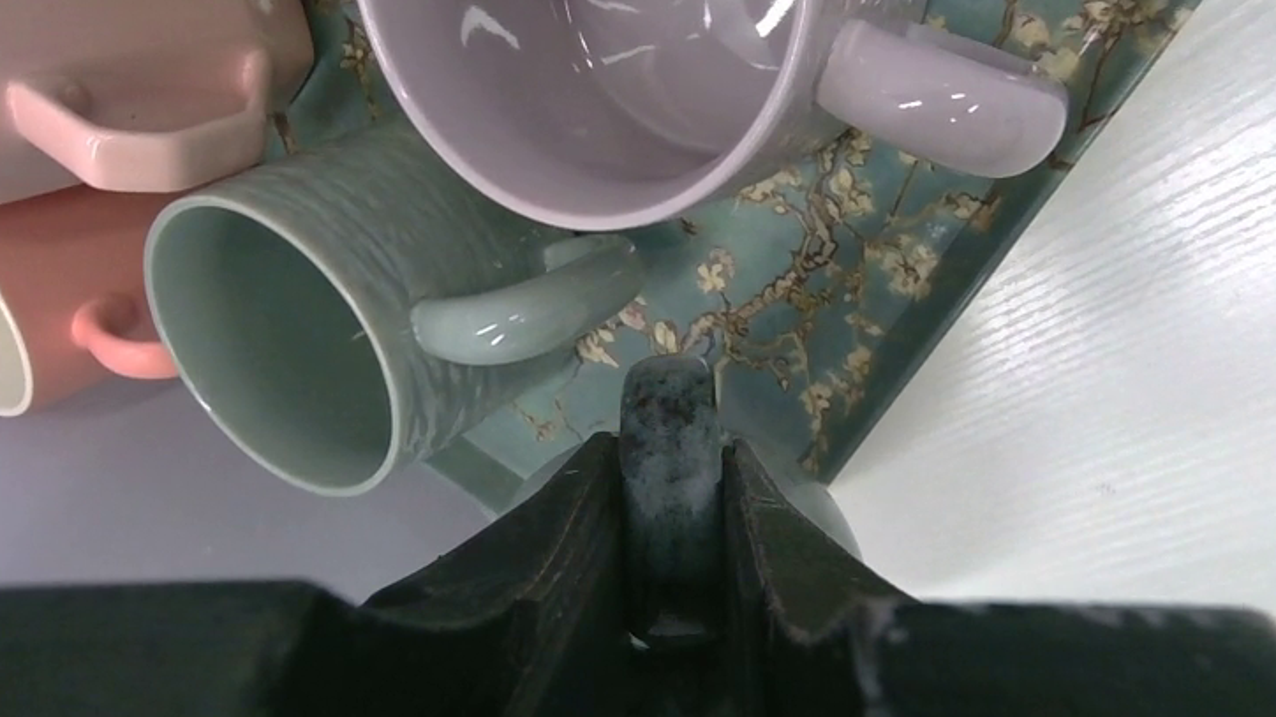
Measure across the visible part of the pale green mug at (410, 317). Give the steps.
Physical span ≈ 8.5 cm
Edge pixels: (320, 151), (469, 426)
Span in the image = √((469 - 320)² + (426 - 151)²) = 313 px
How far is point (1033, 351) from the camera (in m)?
0.21
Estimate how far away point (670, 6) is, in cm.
20.6
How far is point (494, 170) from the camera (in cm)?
15.3
